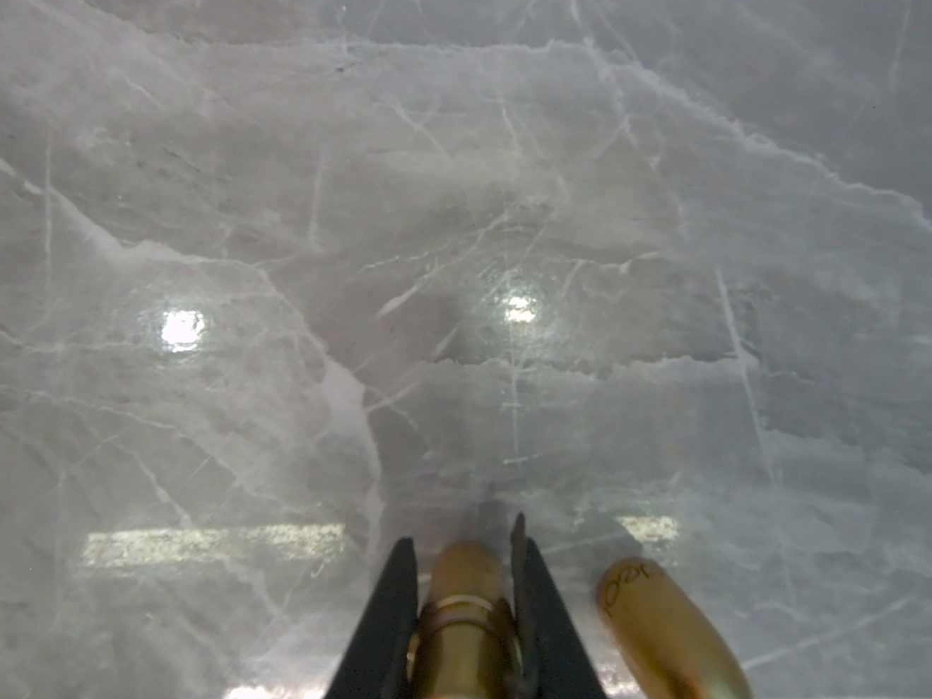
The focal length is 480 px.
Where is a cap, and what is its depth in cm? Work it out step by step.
Position in the image: (669, 642)
Edge pixels: (634, 677), (714, 627)
Span in pixels = √((714 - 634)² + (677 - 627)²) = 94 px
True span ≈ 1.9 cm
Depth = focal length · true span / span in pixels = 480 · 1.9 / 94 = 9.7 cm
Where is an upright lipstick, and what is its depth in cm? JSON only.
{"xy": [462, 621], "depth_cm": 7.8}
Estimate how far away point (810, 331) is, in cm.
12.2
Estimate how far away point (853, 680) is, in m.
0.114
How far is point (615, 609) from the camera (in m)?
0.107
